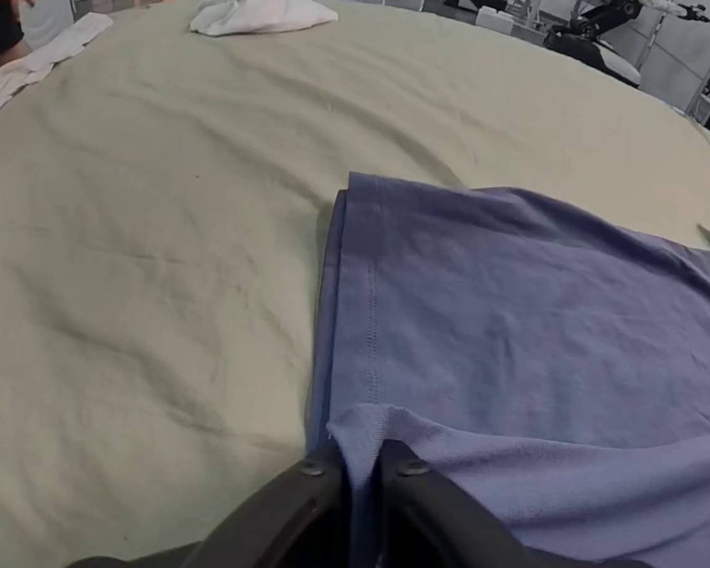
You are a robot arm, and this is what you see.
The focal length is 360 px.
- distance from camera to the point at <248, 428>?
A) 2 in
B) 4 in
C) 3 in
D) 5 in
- D
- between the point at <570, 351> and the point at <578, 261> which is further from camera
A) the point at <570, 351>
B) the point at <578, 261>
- B
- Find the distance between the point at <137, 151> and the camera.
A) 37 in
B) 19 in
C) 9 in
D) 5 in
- C
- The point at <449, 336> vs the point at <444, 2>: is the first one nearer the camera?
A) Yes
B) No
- A
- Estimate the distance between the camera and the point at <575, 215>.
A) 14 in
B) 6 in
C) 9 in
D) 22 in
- C
